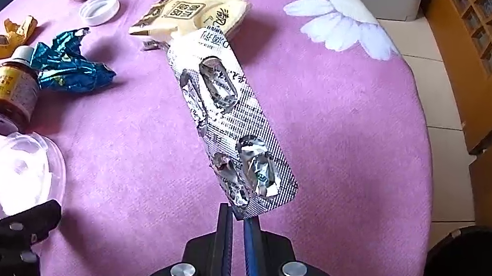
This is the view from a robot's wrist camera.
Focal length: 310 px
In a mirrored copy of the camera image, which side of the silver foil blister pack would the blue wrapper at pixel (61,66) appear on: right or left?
right
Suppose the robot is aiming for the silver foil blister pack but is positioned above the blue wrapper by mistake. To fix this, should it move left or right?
right
